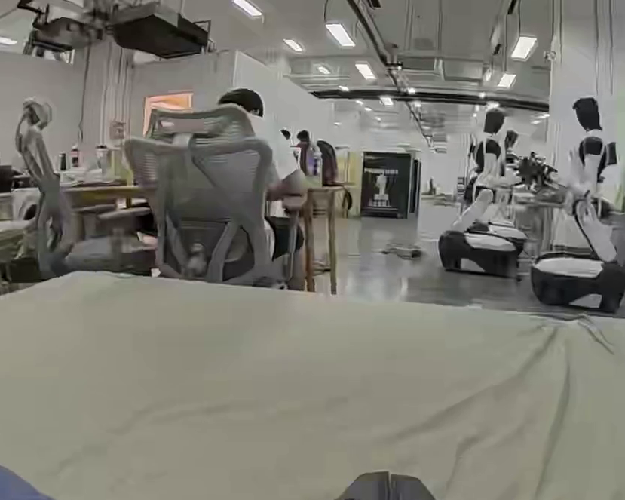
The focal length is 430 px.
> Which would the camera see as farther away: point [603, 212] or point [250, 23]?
Point [250, 23]
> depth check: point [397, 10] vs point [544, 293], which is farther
Point [397, 10]
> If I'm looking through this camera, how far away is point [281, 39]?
26.2 feet
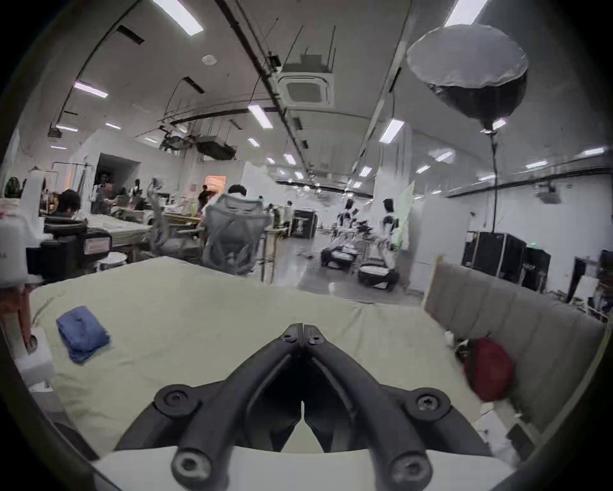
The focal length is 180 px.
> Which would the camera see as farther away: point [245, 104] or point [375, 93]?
Point [245, 104]
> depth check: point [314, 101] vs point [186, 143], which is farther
Point [186, 143]
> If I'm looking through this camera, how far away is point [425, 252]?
8.9 feet
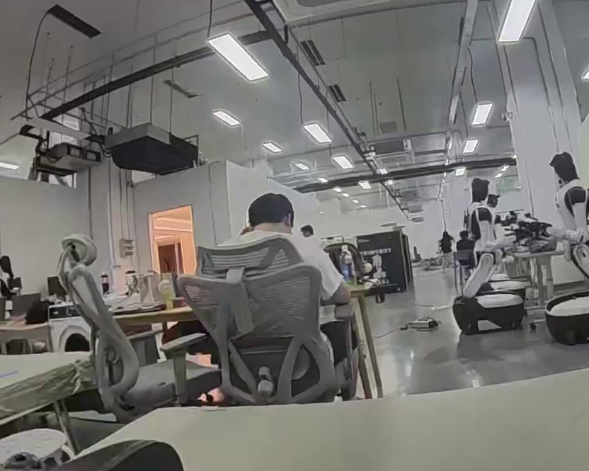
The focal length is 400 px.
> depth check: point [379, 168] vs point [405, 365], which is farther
Point [379, 168]
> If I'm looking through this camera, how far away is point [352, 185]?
27.1 feet
